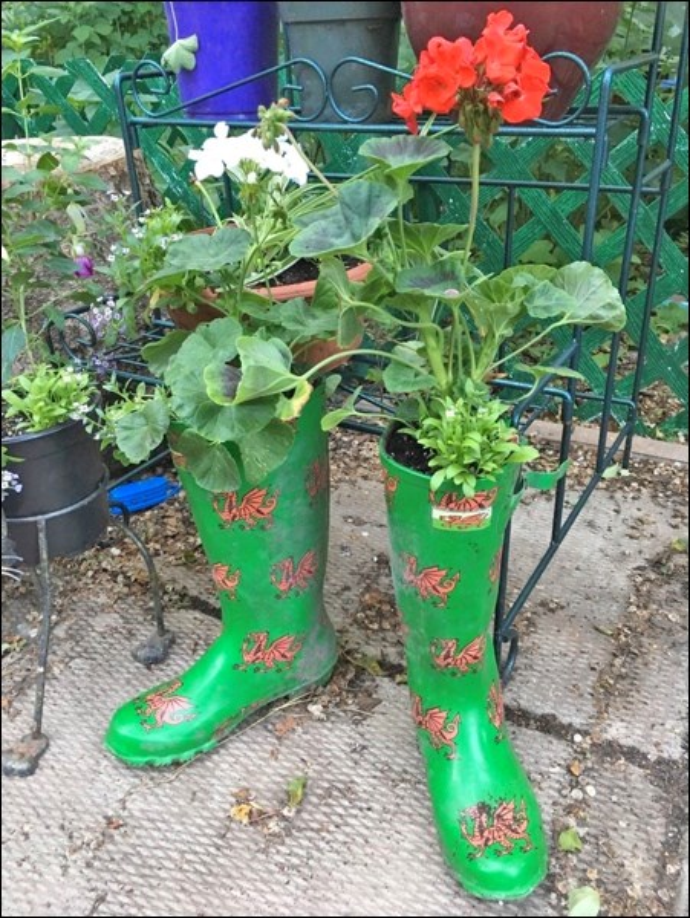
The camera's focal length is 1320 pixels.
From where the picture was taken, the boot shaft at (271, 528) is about 146 cm away.
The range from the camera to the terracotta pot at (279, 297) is 148 cm.
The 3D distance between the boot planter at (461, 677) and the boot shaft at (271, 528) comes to 26 cm.
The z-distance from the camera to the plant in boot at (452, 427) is 129 cm.
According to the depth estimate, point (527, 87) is 122 cm from the camera.
